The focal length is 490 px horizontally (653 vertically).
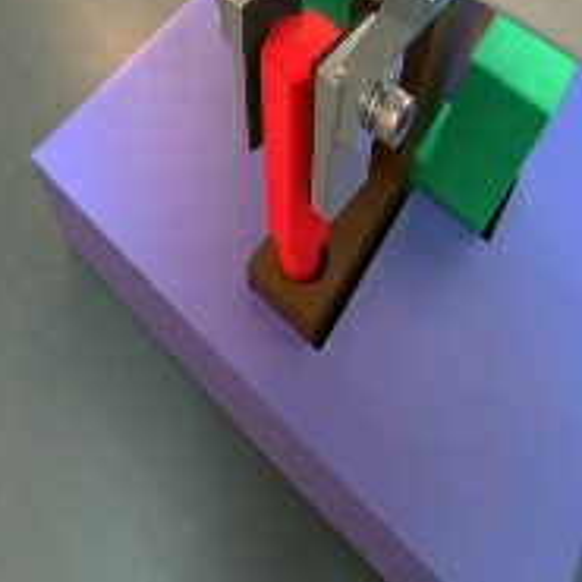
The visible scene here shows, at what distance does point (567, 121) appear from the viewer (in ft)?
0.772

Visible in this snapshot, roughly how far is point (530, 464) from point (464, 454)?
0.023 m

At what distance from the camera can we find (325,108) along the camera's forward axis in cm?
12.3

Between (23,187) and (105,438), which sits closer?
(105,438)

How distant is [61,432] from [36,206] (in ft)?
0.307

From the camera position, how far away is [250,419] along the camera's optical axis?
20.2 centimetres

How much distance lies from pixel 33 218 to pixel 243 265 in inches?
5.14

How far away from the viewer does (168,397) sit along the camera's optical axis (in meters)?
0.225

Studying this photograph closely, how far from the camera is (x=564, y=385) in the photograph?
0.187 metres

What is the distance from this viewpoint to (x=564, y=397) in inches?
7.30

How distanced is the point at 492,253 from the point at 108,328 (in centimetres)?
17.4

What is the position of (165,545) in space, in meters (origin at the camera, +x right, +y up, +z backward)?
(-0.052, -0.079, -0.204)

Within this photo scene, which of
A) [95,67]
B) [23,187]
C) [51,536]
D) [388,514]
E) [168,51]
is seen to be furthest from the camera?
[95,67]

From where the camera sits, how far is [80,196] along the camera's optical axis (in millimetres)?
193

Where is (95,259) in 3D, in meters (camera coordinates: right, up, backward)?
(-0.090, 0.011, -0.223)

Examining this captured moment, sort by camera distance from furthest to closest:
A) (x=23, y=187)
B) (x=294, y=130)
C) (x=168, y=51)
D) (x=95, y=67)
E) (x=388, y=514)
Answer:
(x=95, y=67) > (x=23, y=187) > (x=168, y=51) > (x=388, y=514) > (x=294, y=130)

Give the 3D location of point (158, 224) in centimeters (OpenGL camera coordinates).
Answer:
(-5.3, 2.0, -19.3)

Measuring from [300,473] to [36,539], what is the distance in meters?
0.110

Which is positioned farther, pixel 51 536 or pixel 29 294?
pixel 29 294

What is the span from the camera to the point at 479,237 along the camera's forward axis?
20.7 cm

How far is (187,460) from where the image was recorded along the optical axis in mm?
217

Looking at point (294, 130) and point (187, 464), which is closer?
point (294, 130)

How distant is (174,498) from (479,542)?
0.394 feet
